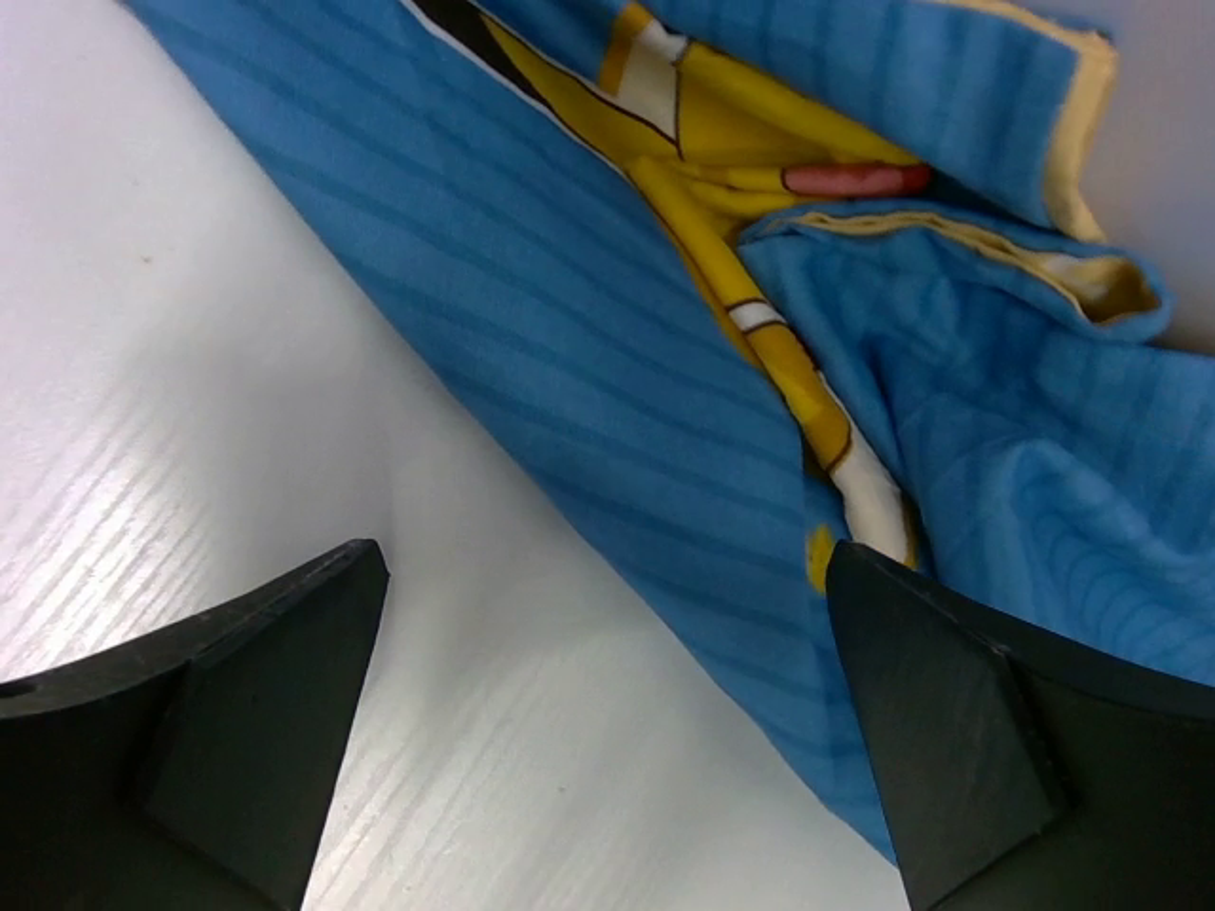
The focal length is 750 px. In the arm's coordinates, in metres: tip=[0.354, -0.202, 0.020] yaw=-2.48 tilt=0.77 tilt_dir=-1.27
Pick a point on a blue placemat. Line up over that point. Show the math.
Blue placemat: at (568, 323)
Spot straight below the gripper: (601, 557)
Offset right in the image ≈ -0.004 m
Offset up in the image ≈ 0.046 m
Image right, in the arm's axes = (cos(yaw), sin(yaw)) = (cos(-2.48), sin(-2.48)) = (-0.789, -0.614)
Image up, in the arm's axes = (-sin(yaw), cos(yaw)) = (0.614, -0.789)
Move = offset right · image right + offset up · image up = -0.004 · (-0.789, -0.614) + 0.046 · (0.614, -0.789) = (0.031, -0.034) m
New position = tip + move = (0.354, -0.202) + (0.031, -0.034) = (0.385, -0.236) m
Length of the move = √(0.031² + (-0.034)²) = 0.046 m
Lined up already (within 0.02 m)? 0.046 ≥ 0.02, so no
